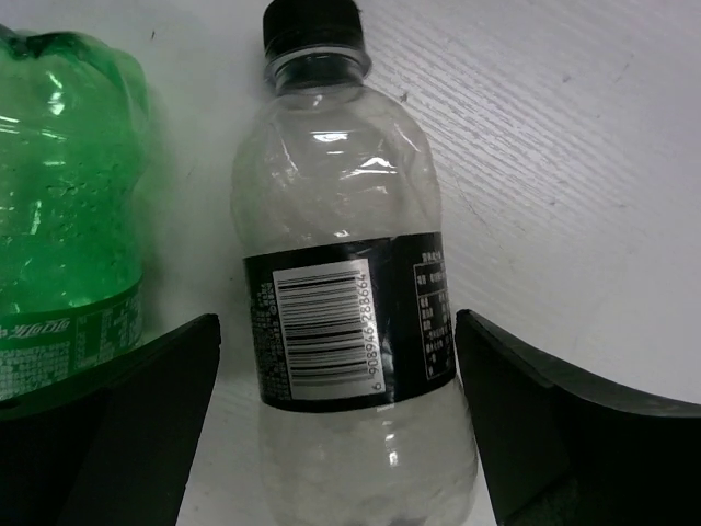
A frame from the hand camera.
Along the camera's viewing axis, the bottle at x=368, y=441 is 111 millimeters out.
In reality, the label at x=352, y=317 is 56 millimeters wide.
